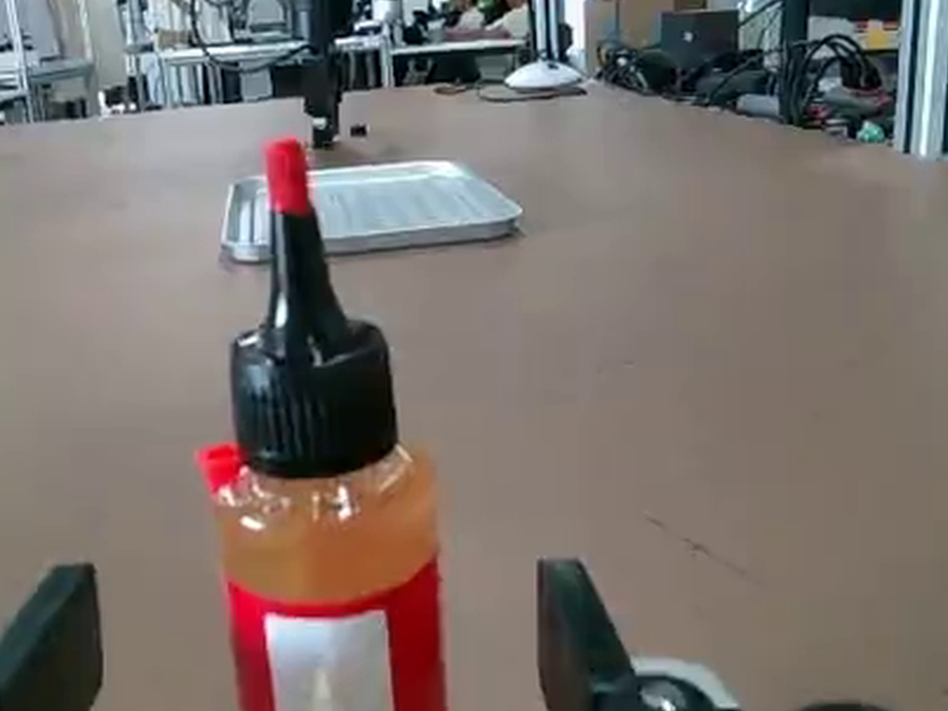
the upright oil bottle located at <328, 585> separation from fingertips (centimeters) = 3.9
